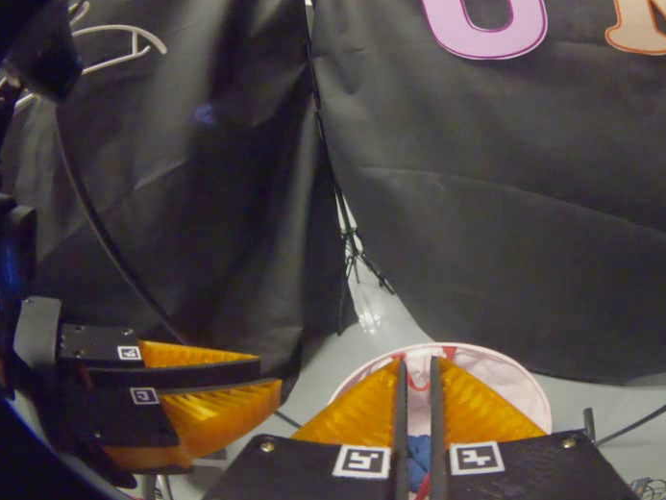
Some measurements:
which is deeper pixel (432,270) or pixel (630,137)
Tell me briefly. Answer: My answer is pixel (432,270).
When you look at this photo, can you tell me which of the two, pixel (600,417) or pixel (411,322), is positioned farther away from the camera that took it? Tell me briefly. Answer: Probably pixel (411,322).
how far pixel (244,315) from pixel (411,322)
Tell me briefly. Answer: Straight line: 56.3 cm.
How far away from the viewer does pixel (530,89) sit? Tell me briefly. Answer: It's roughly 36.5 cm from the lens.
Pixel (432,270) from pixel (530,89), distance? Tell me briefly. Answer: Best guess: 55.0 cm.
What's the distance to pixel (244,315) from the camera position? Tell me briefly. Answer: Depth: 90.8 cm.
Give me the range from the camera to pixel (313,87). Tell me briefly. Answer: Close to 73.7 cm.
